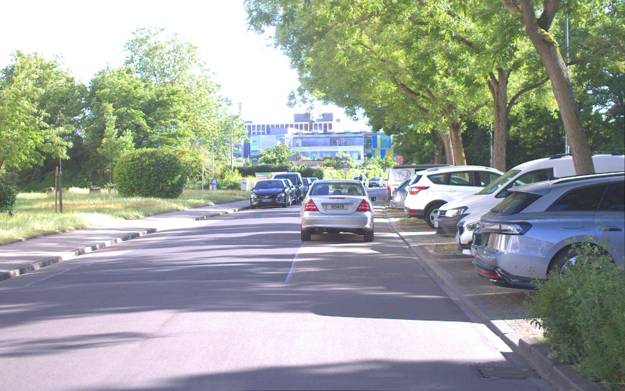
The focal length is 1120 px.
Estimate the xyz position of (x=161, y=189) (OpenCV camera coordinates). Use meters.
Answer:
(-7.70, -0.10, 57.59)

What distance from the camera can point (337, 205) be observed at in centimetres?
2447

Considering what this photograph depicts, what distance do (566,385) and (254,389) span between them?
2373mm

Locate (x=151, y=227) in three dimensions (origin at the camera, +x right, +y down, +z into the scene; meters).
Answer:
(-5.21, 1.16, 36.48)

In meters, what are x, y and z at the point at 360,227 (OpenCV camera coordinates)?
(1.08, 0.79, 24.38)

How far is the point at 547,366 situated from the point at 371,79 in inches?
1521

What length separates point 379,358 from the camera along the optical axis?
10.0 metres

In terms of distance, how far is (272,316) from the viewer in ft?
42.2

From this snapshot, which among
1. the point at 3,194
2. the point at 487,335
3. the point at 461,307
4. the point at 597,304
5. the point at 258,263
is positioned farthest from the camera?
the point at 3,194

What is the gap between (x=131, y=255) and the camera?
2382cm

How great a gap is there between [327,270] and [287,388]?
420 inches

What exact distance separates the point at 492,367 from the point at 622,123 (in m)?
72.8

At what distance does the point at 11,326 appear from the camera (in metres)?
12.4

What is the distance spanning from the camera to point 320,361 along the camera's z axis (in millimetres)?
9821

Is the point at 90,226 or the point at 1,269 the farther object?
the point at 90,226

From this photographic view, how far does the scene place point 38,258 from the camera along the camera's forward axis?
22.4m

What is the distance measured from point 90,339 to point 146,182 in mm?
47133

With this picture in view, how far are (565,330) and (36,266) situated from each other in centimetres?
1382

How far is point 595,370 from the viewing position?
316 inches

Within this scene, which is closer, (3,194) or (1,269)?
(1,269)

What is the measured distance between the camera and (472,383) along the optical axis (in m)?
9.00

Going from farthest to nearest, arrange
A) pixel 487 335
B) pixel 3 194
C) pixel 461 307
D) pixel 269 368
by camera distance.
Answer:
pixel 3 194 > pixel 461 307 > pixel 487 335 > pixel 269 368

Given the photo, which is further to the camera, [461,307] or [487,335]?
[461,307]
